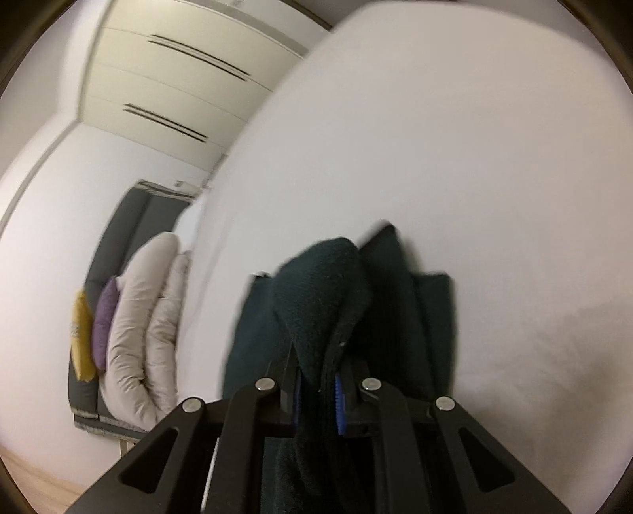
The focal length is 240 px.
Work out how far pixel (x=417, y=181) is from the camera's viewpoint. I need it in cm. 16.1 cm
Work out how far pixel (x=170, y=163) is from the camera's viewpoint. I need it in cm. 203.5 cm
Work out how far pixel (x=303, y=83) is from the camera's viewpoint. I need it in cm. 55.6 cm
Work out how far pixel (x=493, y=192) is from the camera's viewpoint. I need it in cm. 11.1 cm
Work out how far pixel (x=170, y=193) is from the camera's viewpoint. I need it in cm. 180.3 cm
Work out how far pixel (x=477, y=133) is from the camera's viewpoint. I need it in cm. 12.2 cm
